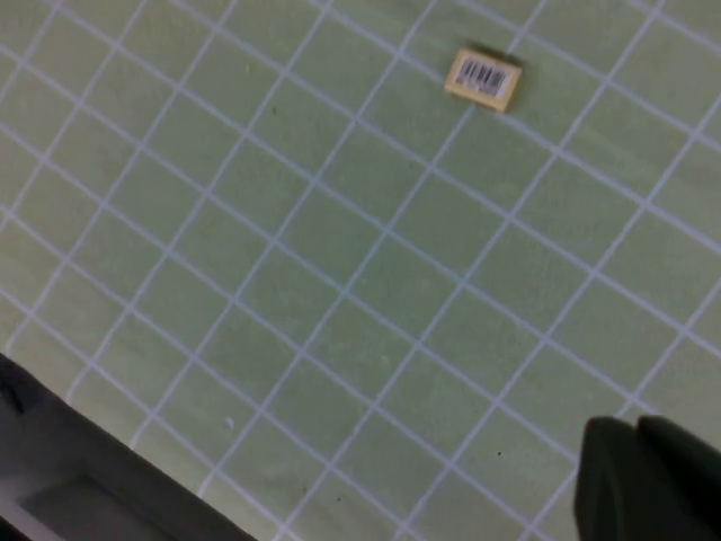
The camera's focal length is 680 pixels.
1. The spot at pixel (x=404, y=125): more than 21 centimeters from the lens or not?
Yes.
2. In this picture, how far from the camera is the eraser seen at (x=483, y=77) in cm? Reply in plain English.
35.0 centimeters, roughly.
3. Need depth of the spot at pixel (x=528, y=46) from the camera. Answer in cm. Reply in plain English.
35.8 centimeters from the camera.
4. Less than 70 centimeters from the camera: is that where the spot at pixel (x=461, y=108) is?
Yes.
